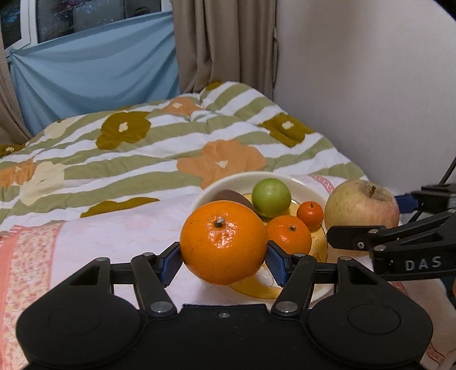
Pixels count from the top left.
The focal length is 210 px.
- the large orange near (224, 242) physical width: 0.058 m.
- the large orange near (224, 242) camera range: 0.125 m.
